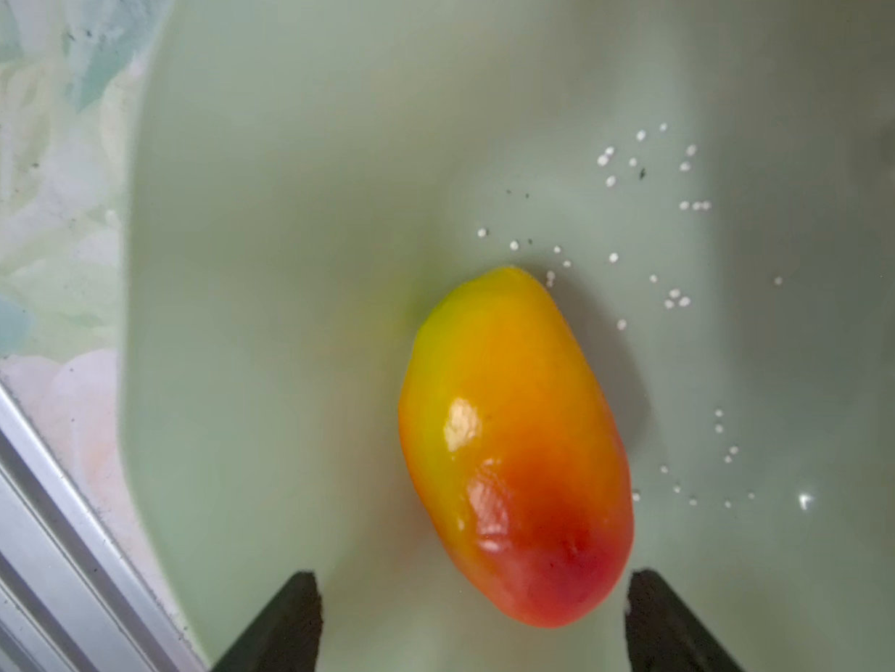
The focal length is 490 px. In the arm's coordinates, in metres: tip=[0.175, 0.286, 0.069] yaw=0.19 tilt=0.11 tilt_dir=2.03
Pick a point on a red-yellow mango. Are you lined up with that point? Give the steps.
Red-yellow mango: pixel (513, 449)
Going straight down, the gripper lands at: (472, 434)
Gap right in the picture ≈ 0.009 m
Gap up in the picture ≈ 0.024 m, after correcting for the viewing angle (in raw pixels, the point is below the landing spot)
Picture right, in the arm's axes = (cos(yaw), sin(yaw)) = (cos(0.19), sin(0.19)) = (0.982, 0.189)
Picture up, in the arm's axes = (-sin(yaw), cos(yaw)) = (-0.189, 0.982)
Move = gap right × picture right + gap up × picture up = 0.009 × (0.982, 0.189) + 0.024 × (-0.189, 0.982) = (0.004, 0.025) m
Goal = tip + move = (0.175, 0.286) + (0.004, 0.025) = (0.179, 0.311) m
Length of the move = √(0.004² + 0.025²) = 0.025 m
Lined up (within 0.02 m)? 0.025 ≥ 0.02, so no
